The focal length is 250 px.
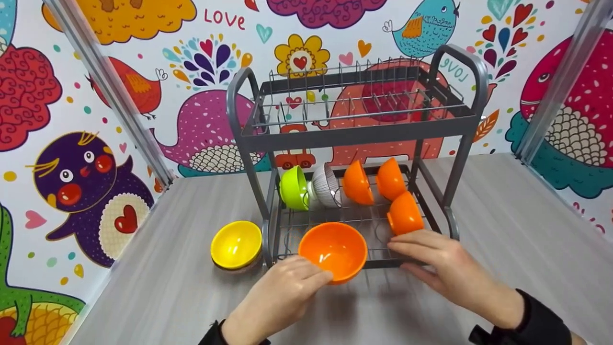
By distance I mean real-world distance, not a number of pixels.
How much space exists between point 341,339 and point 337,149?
0.53m

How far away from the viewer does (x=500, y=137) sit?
2.568 ft

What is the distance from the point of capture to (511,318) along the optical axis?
1.009ft

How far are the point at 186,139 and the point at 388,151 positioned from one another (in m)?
0.66

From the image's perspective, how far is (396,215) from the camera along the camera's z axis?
1.621ft

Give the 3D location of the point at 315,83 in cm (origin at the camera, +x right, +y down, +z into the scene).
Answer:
(2.3, -23.6, 69.5)

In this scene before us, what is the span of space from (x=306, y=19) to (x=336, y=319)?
2.149 ft

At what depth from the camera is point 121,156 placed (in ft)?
2.41

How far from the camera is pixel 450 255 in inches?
13.18

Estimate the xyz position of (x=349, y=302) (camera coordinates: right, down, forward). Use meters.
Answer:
(0.084, 0.263, 0.491)

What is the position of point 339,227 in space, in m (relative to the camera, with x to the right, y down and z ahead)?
(0.058, 0.105, 0.448)

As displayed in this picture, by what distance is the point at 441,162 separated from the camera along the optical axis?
0.80 meters

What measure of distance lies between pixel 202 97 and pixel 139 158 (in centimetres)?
30.0

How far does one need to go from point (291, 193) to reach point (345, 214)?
0.571 feet

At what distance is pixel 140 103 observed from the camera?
0.74 metres

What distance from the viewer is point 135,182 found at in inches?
30.59

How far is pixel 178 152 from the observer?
843 millimetres
